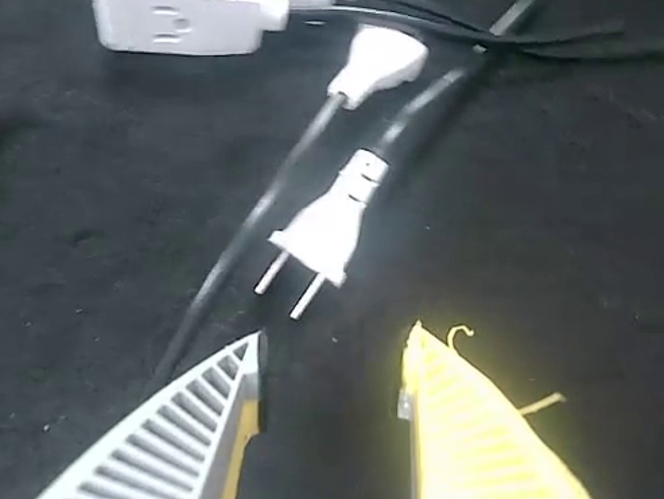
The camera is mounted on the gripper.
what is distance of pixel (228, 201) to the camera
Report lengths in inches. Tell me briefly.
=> The z-distance from the camera to pixel (228, 201) is 7.4 inches.
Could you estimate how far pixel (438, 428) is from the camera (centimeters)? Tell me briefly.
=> In camera coordinates, pixel (438, 428) has a depth of 10.0 centimeters.
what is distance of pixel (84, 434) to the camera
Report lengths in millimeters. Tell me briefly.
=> Pixel (84, 434) sits 157 millimeters from the camera.
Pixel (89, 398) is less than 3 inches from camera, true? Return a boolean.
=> false
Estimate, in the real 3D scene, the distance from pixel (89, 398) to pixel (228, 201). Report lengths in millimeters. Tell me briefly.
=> The actual distance between pixel (89, 398) and pixel (228, 201) is close to 68 millimeters.
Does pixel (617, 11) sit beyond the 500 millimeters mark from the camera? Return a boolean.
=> false
